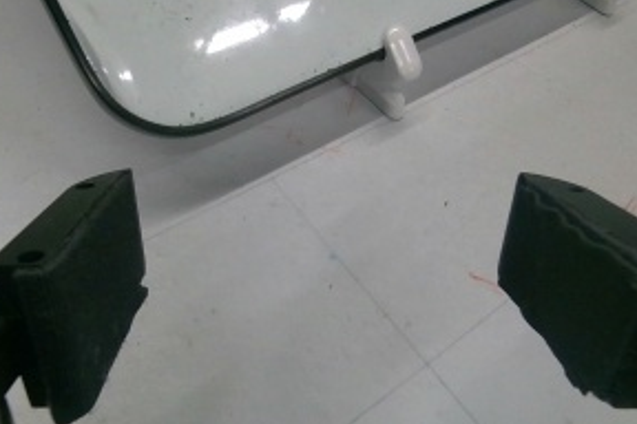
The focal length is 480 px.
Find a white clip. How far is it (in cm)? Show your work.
Pixel: (381, 78)
Edges: (372, 100), (415, 49)
Span in the image = √((415 − 372)² + (100 − 49)²) = 67 px
True span ≈ 3.0 cm
Depth = focal length × true span / span in the image = 480 × 3.0 / 67 = 21.5 cm
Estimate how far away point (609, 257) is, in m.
0.075
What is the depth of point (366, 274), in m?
0.175
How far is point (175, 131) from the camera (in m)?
0.162
